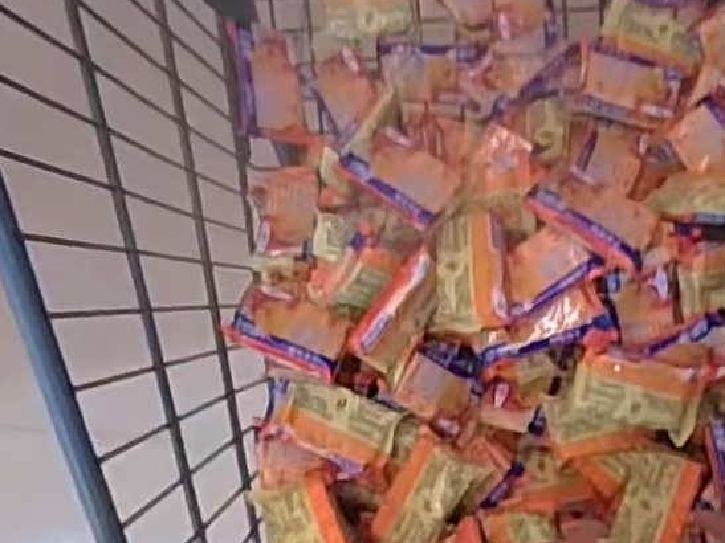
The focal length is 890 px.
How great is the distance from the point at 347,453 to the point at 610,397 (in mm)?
161

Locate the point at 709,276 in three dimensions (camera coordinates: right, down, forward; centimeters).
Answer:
(20.9, 0.3, 51.7)

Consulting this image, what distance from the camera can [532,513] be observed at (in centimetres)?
55.4

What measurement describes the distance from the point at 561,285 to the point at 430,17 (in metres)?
0.23

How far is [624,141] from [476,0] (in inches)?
5.60

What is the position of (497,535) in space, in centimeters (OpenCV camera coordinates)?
(8.6, 16.8, 55.8)

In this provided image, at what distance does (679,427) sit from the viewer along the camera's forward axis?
521 mm

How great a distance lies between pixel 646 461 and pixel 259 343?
0.826 feet

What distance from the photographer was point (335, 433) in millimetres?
538

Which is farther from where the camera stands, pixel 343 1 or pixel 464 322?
pixel 343 1

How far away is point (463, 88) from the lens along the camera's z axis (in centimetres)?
60.0

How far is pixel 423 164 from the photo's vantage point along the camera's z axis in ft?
1.77

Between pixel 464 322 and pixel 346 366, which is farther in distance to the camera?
pixel 346 366

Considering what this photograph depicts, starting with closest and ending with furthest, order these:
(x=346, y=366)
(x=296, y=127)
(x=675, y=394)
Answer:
(x=675, y=394) < (x=346, y=366) < (x=296, y=127)

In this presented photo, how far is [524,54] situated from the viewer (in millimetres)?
576

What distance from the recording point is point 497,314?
50.6 cm

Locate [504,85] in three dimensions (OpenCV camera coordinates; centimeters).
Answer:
(9.4, -12.4, 58.6)

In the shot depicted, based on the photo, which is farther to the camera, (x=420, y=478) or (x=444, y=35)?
(x=444, y=35)

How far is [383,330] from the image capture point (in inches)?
21.09

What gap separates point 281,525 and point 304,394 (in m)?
0.08

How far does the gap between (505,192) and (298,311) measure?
146 millimetres

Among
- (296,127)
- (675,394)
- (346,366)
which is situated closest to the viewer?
(675,394)

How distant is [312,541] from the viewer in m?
0.52
